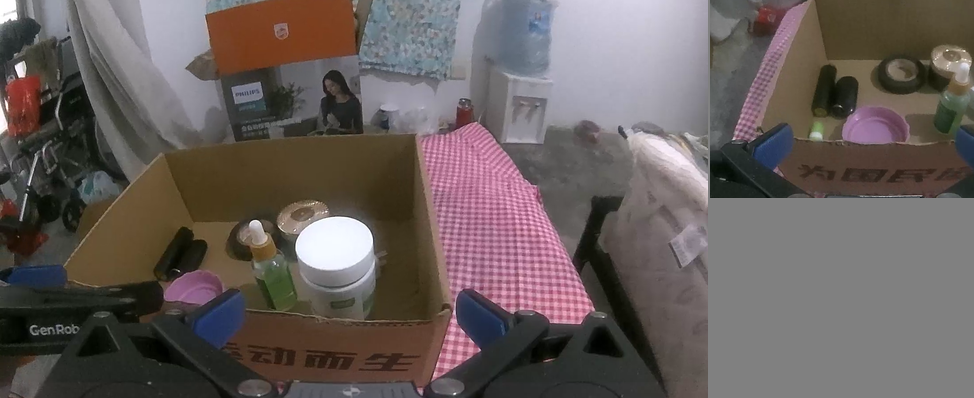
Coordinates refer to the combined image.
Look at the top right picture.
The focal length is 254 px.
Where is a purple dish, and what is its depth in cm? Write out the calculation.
Pixel: (875, 125)
Endpoints: (844, 125), (908, 125)
Apparent span = 908 - 844 = 64 px
True span ≈ 7.1 cm
Distance = focal length * true span / apparent span = 254 * 7.1 / 64 = 28.2 cm
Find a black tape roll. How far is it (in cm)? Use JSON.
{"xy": [900, 75], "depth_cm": 34.5}
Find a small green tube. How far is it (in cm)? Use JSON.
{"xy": [817, 130], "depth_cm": 27.9}
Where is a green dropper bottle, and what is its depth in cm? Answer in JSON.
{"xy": [953, 105], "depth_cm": 25.2}
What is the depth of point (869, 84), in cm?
34.8
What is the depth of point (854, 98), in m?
0.314
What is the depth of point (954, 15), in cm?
33.0
